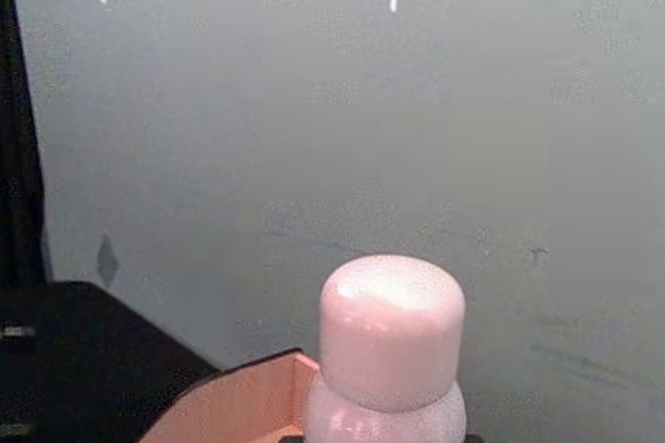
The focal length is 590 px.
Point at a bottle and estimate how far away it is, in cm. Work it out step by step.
Position in the image: (384, 428)
Endpoints: (306, 421), (464, 419)
Size in pixels = √((464 - 306)² + (421 - 419)²) = 158 px
Actual size ≈ 3.8 cm
Depth = focal length × actual size / size in pixels = 590 × 3.8 / 158 = 14.2 cm
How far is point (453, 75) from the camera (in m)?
0.37
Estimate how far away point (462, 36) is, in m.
0.36
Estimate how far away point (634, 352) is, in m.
0.33
